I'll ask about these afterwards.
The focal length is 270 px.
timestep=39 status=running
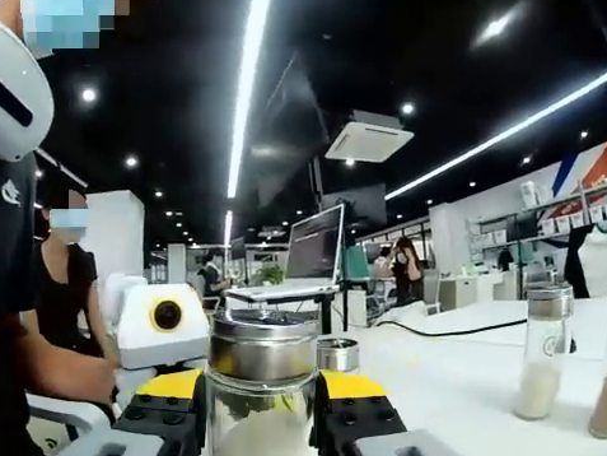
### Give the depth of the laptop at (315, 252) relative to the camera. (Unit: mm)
Roughly 888 millimetres.

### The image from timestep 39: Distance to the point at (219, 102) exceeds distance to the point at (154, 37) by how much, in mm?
Roughly 1112 millimetres.

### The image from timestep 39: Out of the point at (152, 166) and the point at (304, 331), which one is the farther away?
The point at (152, 166).

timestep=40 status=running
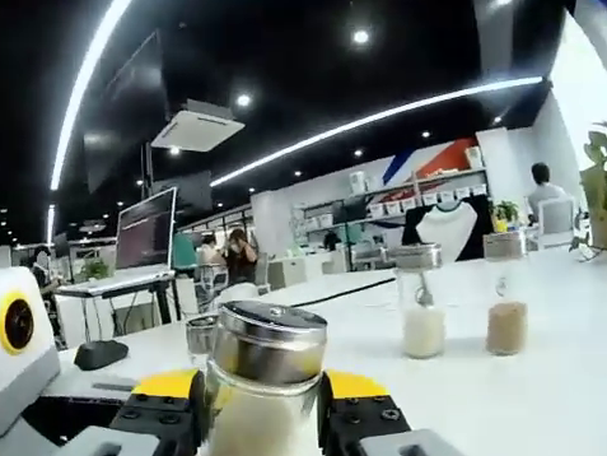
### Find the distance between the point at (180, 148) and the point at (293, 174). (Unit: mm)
Roughly 2900 millimetres.

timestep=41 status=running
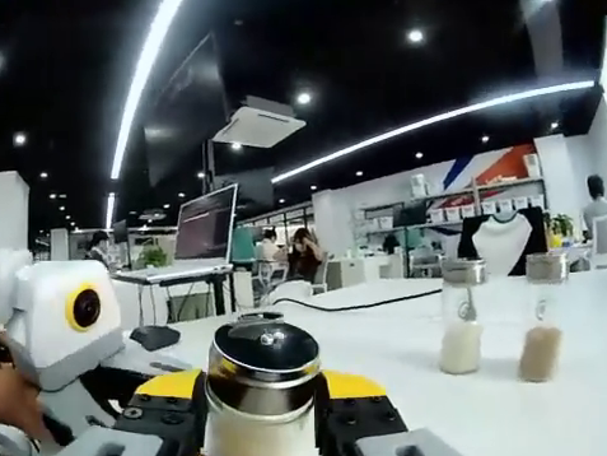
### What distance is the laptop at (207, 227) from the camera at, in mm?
Roughly 831 millimetres.

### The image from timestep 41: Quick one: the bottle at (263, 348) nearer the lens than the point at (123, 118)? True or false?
True.

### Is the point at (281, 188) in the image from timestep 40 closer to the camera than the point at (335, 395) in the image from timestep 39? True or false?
False.

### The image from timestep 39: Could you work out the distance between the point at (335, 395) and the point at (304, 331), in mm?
Roughly 26 millimetres.

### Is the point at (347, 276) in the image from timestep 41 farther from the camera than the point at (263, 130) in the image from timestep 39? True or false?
True.

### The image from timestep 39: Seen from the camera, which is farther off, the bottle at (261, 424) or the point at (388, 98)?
The point at (388, 98).

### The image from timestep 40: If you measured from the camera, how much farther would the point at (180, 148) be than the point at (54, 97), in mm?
Roughly 1691 millimetres.

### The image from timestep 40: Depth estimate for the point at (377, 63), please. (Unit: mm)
Roughly 2828 millimetres.

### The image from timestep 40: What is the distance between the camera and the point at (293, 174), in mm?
Roughly 5887 millimetres.

